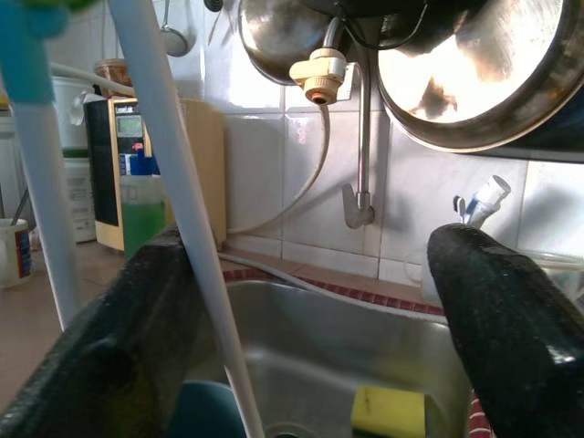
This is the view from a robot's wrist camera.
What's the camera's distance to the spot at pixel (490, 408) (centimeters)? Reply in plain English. Measured from the camera, the spot at pixel (490, 408) is 7.0 cm away.
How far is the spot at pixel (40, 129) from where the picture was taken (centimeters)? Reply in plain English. In camera coordinates, the spot at pixel (40, 129) has a depth of 6.8 cm.
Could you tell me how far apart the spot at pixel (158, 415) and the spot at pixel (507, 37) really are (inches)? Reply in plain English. Between the spot at pixel (158, 415) and the spot at pixel (507, 37), the distance is 18.8 in.
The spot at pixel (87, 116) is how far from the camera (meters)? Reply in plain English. The spot at pixel (87, 116) is at a depth of 0.677 m.
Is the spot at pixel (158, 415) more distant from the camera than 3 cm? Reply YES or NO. YES
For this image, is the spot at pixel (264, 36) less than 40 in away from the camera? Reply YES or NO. YES
